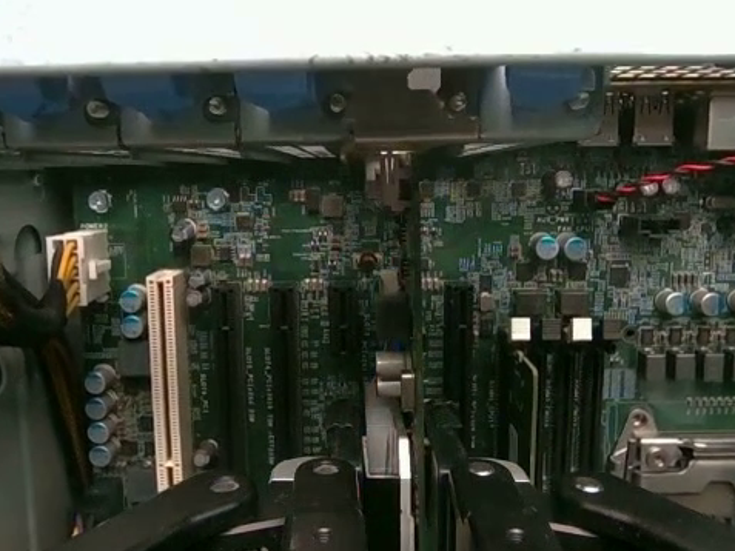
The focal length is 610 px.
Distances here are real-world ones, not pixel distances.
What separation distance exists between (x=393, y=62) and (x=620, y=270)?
7.01 inches

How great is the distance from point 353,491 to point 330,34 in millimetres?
73

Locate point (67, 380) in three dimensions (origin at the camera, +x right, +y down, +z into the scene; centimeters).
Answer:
(-10.3, 3.6, 20.7)

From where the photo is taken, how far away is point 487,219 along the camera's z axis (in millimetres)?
213

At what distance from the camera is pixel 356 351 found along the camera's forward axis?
0.218 m

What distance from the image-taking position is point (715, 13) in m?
0.061

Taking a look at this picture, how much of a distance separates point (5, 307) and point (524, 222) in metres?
0.161

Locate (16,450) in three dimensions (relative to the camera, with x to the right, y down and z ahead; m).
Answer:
(-0.111, 0.055, 0.191)

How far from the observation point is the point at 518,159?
209mm

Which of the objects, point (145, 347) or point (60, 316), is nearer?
point (60, 316)

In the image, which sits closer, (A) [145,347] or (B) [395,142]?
(B) [395,142]

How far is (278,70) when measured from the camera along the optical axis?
0.205ft

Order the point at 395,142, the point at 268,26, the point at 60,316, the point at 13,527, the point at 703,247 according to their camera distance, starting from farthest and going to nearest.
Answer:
the point at 703,247
the point at 13,527
the point at 60,316
the point at 395,142
the point at 268,26

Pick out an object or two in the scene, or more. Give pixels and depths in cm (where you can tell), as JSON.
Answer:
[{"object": "green motherboard", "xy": [328, 270], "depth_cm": 21.5}, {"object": "gpu", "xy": [389, 440]}]

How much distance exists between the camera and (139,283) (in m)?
0.214

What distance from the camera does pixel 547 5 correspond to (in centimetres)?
6.0

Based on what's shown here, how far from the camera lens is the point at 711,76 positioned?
16.8 centimetres

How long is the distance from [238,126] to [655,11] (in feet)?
0.220
